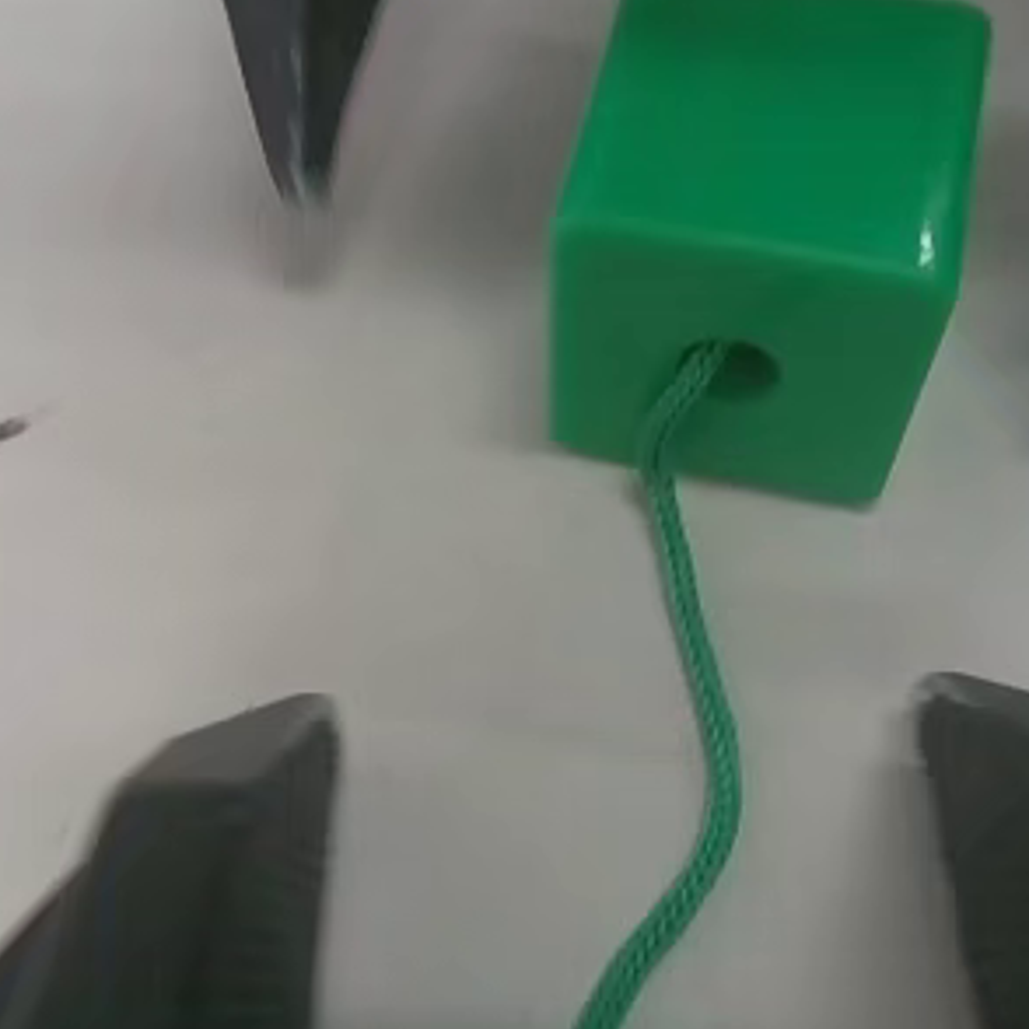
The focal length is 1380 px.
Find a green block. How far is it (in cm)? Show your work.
Location: (768, 187)
Endpoints: (561, 199), (959, 262)
Apparent size = sqrt((959 - 561)**2 + (262 - 199)**2) = 403 px
Actual size ~ 3.0 cm
Distance = focal length * actual size / apparent size = 1380 * 3.0 / 403 = 10.3 cm
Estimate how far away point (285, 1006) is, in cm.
7.6
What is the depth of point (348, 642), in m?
0.119
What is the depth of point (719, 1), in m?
0.113
